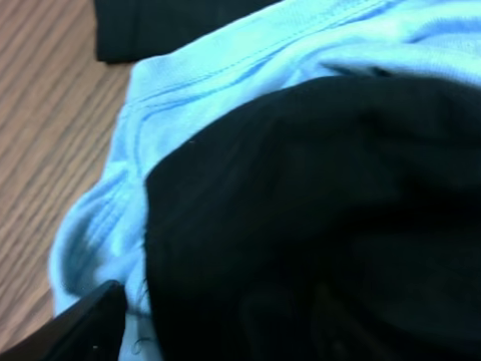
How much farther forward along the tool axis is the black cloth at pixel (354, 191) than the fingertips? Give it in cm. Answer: 2.5cm
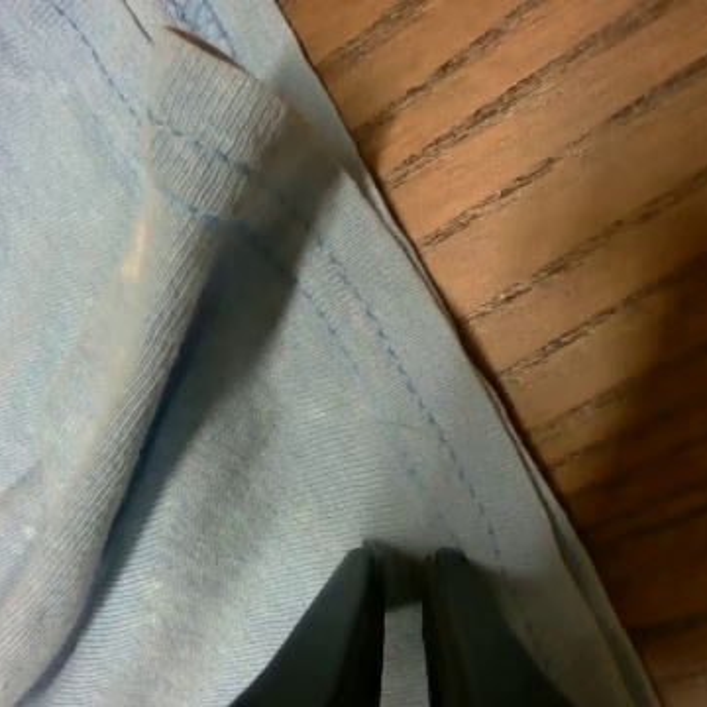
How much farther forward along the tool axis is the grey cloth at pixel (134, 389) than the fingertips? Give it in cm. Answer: 1.7cm
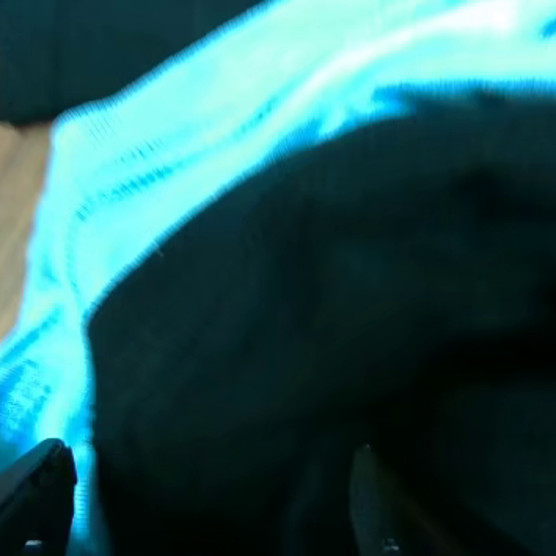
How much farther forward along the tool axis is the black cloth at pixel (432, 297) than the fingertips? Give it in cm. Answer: 2.6cm
